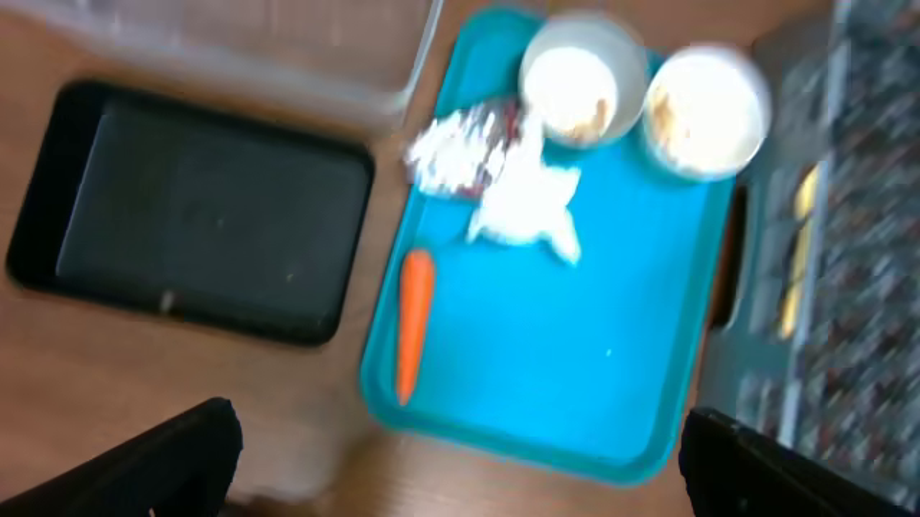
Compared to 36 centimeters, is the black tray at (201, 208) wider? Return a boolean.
False
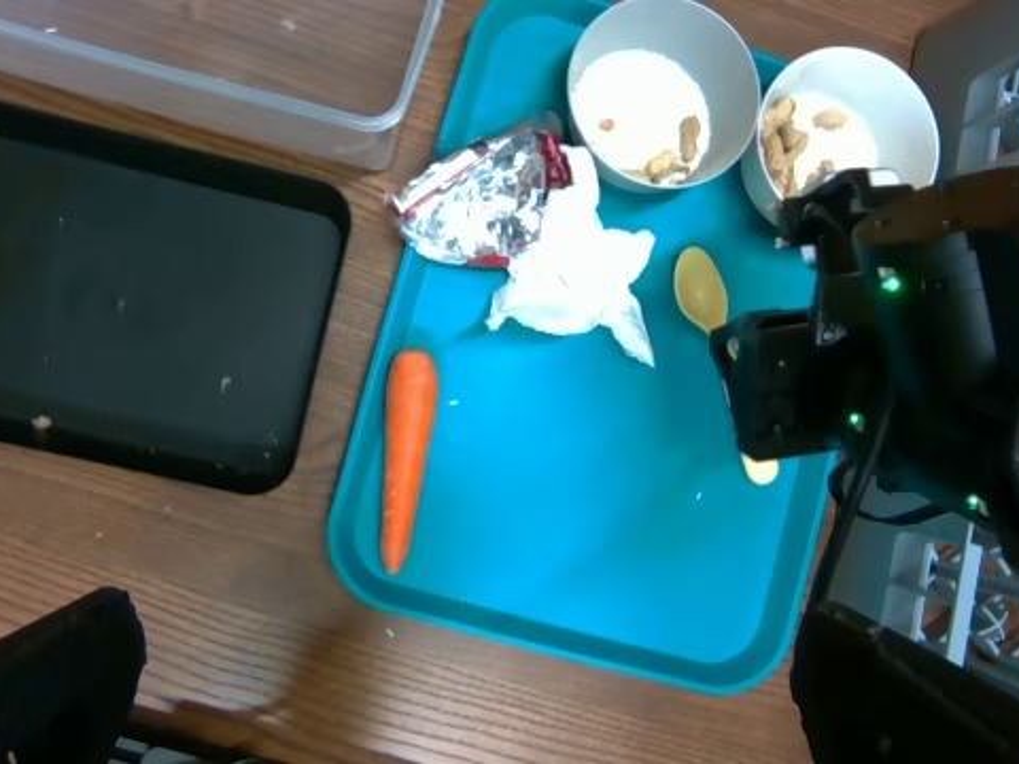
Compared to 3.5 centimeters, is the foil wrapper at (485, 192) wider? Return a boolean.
True
